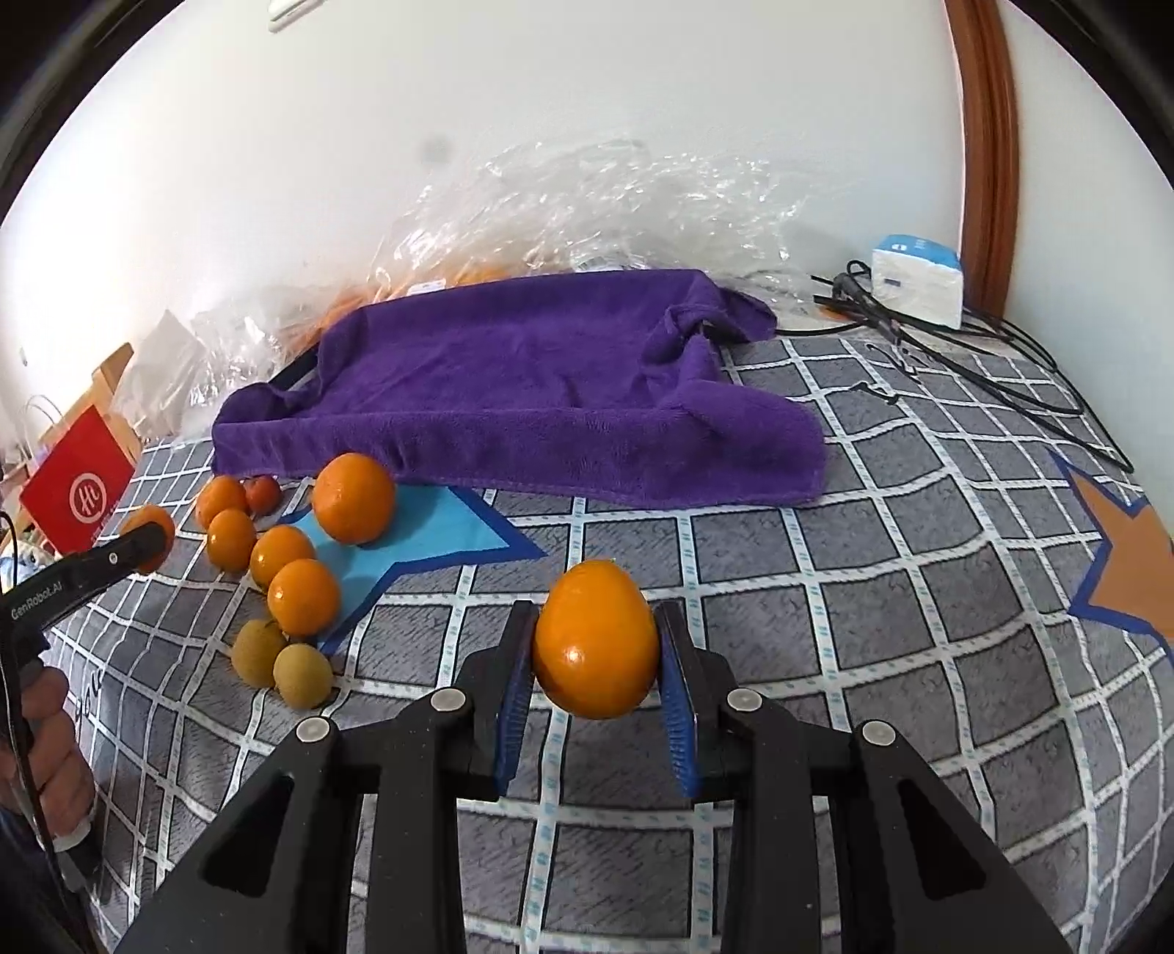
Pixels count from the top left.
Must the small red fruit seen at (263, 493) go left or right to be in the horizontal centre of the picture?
right

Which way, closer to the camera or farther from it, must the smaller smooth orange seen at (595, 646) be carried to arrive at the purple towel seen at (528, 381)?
farther

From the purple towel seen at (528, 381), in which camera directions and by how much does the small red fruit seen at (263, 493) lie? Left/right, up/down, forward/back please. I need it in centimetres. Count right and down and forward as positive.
(-15.6, 6.8, -5.1)

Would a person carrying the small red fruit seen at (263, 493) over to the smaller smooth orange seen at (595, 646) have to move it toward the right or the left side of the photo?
right

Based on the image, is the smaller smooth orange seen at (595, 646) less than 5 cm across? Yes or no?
Yes.

